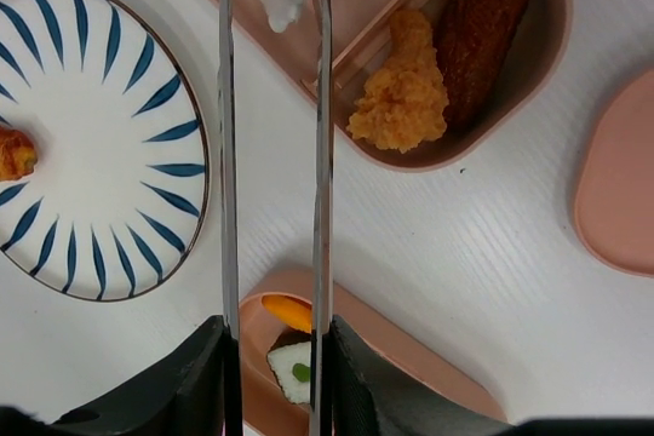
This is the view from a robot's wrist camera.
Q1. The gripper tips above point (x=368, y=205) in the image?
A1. No.

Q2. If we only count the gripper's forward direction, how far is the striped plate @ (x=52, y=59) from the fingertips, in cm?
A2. Roughly 20.3 cm ahead of the tips.

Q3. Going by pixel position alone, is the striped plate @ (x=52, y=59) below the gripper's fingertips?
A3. No.

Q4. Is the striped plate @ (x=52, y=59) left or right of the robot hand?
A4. Left, I think.

